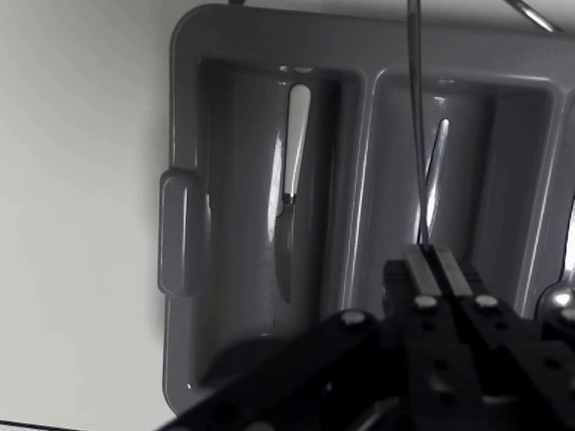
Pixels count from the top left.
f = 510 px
[INFO] real distance the spot at [156, 114] to the spot at [211, 389]: 24.6 centimeters
[INFO] depth to the spot at [18, 39]: 48.5 centimeters
[INFO] 3D distance between the spot at [18, 39] and the spot at [294, 88]: 25.8 centimeters
[INFO] excess range of the spot at [294, 88] relative to the spot at [430, 310]: 31.8 centimeters
[INFO] the spot at [398, 246] observed depth: 45.0 centimeters
